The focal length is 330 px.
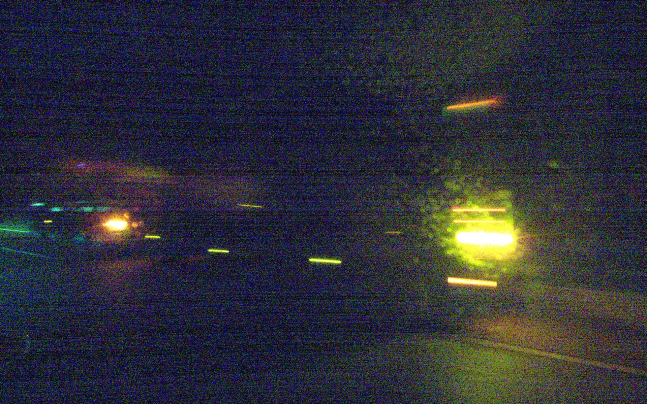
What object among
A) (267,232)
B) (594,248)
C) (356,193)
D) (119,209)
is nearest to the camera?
(356,193)

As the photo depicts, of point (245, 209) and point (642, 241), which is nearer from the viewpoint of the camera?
point (245, 209)

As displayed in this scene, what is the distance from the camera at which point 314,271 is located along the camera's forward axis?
845 centimetres

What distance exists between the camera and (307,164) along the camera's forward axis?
6.23 metres

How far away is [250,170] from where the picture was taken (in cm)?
726

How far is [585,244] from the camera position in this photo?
9.33 metres

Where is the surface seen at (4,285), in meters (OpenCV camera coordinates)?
(-6.60, 1.53, 6.84)

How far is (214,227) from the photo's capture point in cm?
789

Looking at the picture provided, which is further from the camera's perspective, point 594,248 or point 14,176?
point 14,176

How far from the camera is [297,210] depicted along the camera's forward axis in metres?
6.59

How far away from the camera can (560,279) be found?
25.0 feet

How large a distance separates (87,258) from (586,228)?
16.8 m

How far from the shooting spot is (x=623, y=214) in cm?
1099

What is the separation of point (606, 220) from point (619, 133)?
5.39 metres

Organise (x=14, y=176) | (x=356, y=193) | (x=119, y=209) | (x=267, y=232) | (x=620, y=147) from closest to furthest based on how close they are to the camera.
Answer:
(x=356, y=193)
(x=267, y=232)
(x=119, y=209)
(x=620, y=147)
(x=14, y=176)

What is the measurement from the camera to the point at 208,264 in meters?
9.60

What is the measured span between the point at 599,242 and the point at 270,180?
11.5 meters

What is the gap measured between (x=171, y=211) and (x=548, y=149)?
546 inches

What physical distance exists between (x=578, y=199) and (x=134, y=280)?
519 inches

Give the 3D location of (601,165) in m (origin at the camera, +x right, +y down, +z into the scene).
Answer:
(10.50, -1.54, 12.54)

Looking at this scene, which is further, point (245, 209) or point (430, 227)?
point (245, 209)

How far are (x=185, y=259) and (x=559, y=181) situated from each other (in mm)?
12695

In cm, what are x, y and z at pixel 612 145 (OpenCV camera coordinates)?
(1253, -263, 1438)
